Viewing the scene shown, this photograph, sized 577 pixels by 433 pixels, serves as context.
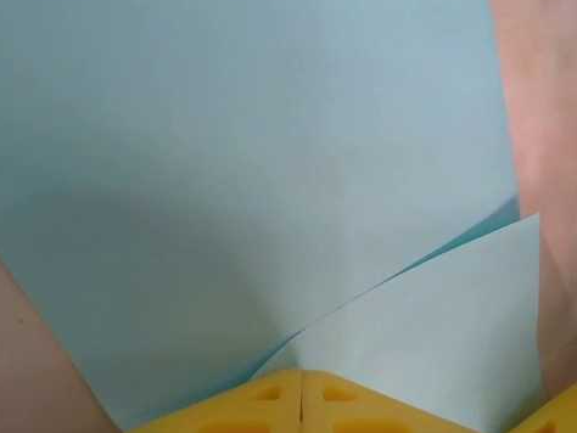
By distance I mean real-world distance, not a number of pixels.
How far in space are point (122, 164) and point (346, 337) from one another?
57 mm

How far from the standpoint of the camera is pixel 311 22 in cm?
8.4

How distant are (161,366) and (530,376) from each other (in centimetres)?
10.7

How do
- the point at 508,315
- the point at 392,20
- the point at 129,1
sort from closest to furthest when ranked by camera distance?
the point at 129,1 < the point at 392,20 < the point at 508,315

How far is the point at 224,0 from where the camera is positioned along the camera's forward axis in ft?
0.251

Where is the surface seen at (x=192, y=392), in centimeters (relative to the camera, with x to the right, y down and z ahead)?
(-1.7, 3.2, 8.7)

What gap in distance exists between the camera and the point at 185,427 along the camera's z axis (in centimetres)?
6.8

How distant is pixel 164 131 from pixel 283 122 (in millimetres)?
21

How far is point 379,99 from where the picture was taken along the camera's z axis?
3.68 inches

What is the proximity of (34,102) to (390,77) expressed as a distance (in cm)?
6.3

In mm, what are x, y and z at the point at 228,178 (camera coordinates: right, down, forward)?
(-10, -7, 82)

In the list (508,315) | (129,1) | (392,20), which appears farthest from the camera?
(508,315)

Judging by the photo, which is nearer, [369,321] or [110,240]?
[110,240]

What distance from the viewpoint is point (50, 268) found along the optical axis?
7.2cm

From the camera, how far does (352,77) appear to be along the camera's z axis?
0.295 feet

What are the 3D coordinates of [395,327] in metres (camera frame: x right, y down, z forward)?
(0.024, 0.025, 0.107)

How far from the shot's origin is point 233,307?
0.087 m

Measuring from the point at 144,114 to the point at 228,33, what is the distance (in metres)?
0.019

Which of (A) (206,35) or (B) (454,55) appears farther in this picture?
(B) (454,55)

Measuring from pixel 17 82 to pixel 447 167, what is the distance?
83 mm

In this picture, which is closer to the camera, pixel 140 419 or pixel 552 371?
pixel 140 419

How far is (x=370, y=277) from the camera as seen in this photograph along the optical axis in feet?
0.331

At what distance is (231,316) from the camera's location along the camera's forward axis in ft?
0.288
